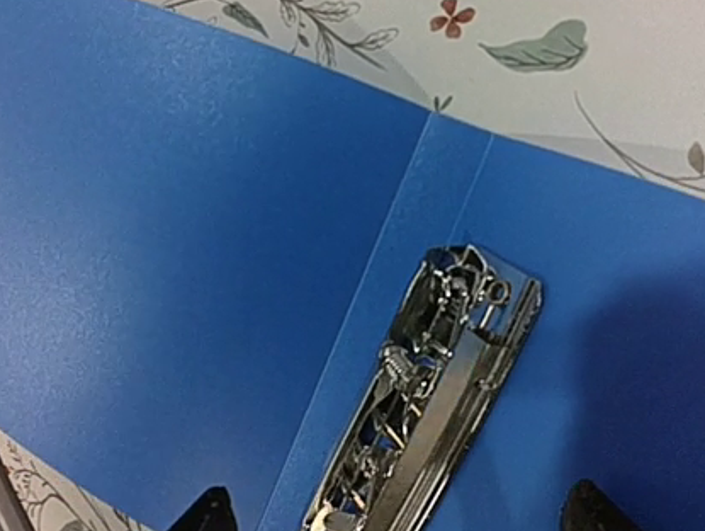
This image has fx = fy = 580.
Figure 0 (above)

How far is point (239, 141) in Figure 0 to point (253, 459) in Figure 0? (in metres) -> 0.086
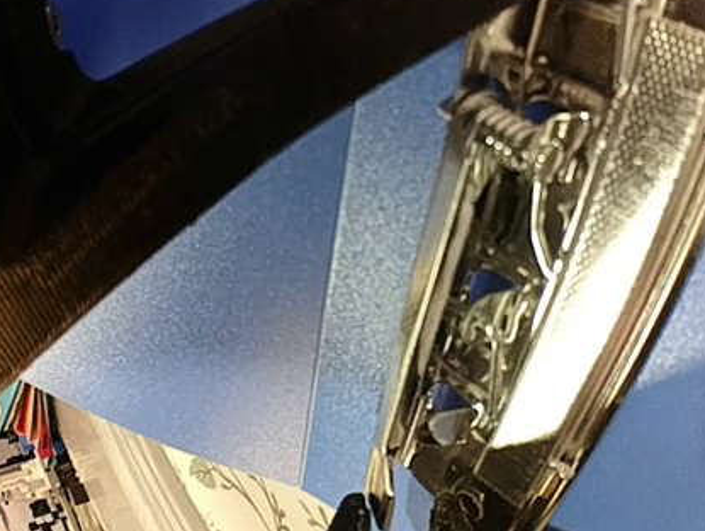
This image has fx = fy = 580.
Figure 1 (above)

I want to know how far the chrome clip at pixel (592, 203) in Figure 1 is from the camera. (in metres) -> 0.062
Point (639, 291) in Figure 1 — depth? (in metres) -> 0.060
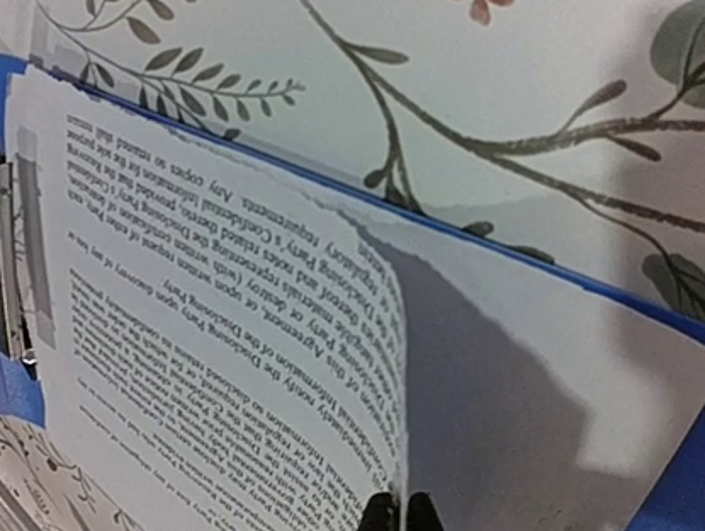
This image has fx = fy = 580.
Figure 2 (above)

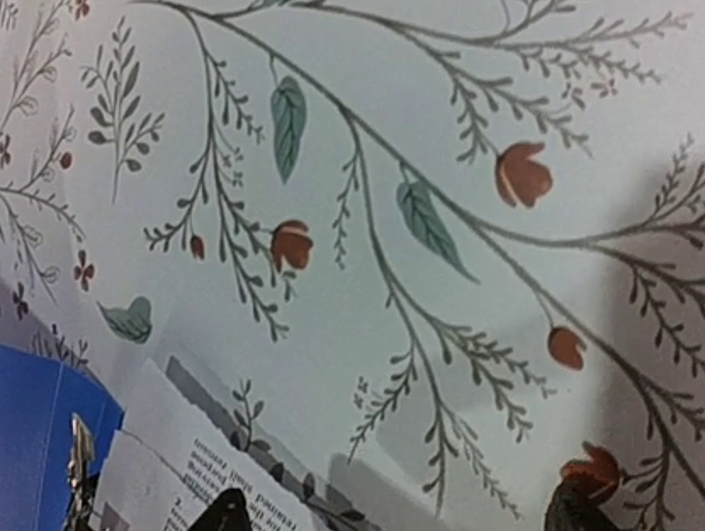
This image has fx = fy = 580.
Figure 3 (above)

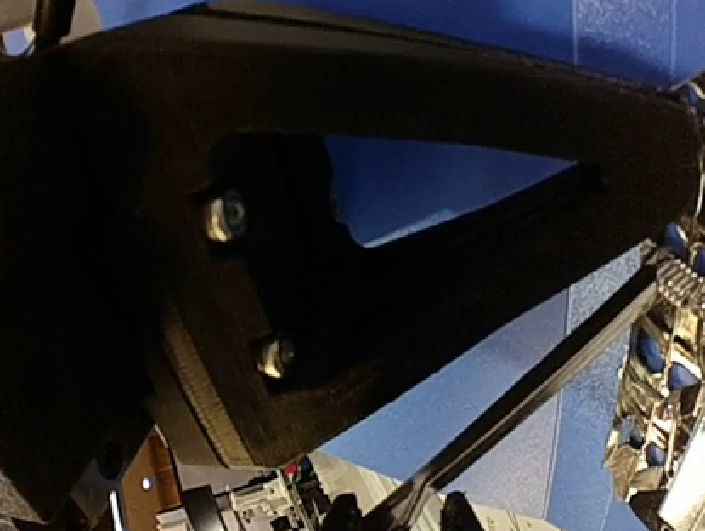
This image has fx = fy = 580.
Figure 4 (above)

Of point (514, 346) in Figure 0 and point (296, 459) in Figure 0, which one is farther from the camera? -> point (296, 459) in Figure 0
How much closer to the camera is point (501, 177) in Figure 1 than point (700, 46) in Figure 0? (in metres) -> 0.040
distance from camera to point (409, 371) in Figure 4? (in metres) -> 0.078
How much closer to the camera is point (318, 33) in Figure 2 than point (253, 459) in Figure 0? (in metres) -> 0.056
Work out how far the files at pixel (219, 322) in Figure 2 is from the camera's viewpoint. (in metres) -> 0.133
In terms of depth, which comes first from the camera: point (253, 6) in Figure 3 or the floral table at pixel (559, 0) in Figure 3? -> floral table at pixel (559, 0) in Figure 3
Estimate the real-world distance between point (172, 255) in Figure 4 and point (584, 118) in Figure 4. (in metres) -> 0.051
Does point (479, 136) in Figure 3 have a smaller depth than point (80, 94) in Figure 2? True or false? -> True.
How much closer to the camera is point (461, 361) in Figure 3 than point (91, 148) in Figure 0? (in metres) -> 0.037
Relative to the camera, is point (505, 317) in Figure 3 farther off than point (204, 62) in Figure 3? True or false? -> False.
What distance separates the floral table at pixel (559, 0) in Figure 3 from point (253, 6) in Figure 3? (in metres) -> 0.075
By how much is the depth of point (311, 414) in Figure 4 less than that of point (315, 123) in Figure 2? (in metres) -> 0.026
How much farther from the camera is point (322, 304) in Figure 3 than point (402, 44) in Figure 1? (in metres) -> 0.075
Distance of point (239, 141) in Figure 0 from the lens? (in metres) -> 0.142
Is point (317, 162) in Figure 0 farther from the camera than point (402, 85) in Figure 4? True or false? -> True.
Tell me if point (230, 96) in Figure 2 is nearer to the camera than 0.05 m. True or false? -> False.
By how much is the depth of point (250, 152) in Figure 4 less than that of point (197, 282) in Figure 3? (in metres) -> 0.073
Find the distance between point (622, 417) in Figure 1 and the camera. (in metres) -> 0.069
